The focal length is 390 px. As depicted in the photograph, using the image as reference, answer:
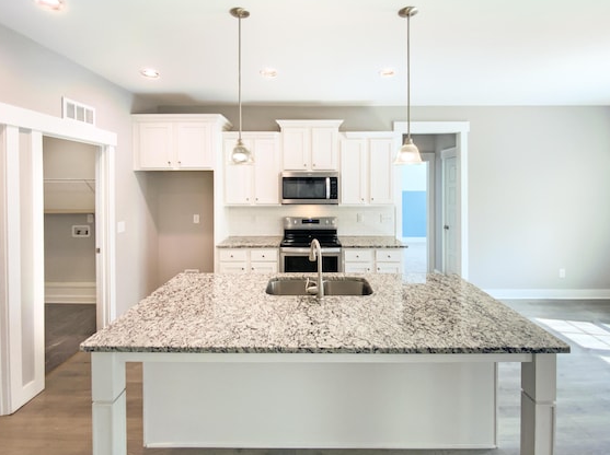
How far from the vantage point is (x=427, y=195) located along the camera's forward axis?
645cm

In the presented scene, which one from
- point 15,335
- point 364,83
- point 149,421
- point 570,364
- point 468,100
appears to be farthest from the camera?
point 468,100

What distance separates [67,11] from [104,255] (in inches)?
82.8

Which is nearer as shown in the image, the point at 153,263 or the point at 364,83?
the point at 364,83

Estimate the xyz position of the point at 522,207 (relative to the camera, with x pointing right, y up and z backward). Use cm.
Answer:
(287, 26, -519)

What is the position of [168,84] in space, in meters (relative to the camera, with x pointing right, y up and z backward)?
(-1.41, 1.47, -4.09)

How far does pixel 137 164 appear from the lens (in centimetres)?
440

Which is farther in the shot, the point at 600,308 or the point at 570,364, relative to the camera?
the point at 600,308

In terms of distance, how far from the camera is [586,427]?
2372 millimetres

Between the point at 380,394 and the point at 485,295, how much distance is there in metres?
0.82

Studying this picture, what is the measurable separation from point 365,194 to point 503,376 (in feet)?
8.17

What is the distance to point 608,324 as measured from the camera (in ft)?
13.8

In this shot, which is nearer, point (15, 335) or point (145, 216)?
point (15, 335)

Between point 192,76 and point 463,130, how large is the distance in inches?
134

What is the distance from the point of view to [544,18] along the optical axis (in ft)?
8.53

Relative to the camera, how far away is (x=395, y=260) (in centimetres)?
445

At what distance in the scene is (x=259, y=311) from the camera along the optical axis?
193 centimetres

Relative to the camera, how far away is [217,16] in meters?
2.56

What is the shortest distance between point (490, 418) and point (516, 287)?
3578 mm

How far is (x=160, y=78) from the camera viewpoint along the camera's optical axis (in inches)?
152

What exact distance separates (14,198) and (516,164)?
17.7 feet

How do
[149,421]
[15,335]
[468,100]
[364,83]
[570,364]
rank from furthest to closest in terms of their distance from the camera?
[468,100], [364,83], [570,364], [15,335], [149,421]

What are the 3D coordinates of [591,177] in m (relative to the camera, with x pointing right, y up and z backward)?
(3.76, 0.65, -5.18)
